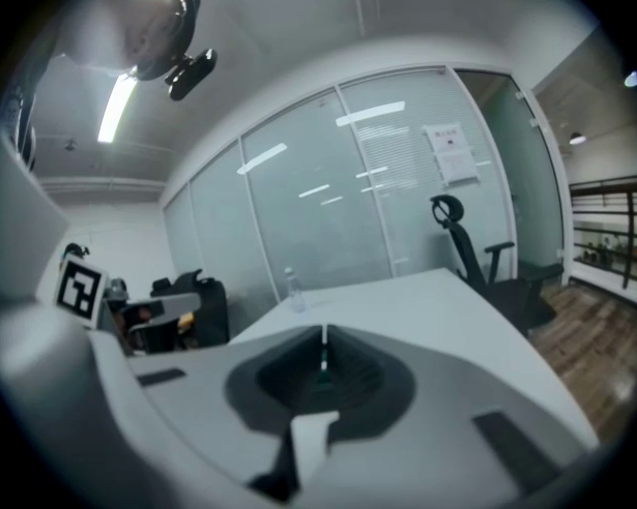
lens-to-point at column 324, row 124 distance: 1.07 metres
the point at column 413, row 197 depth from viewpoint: 0.97 metres
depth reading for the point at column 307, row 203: 1.24 metres
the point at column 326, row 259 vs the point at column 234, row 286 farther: the point at column 234, row 286
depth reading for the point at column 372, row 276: 1.17 metres
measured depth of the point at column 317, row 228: 1.25 metres
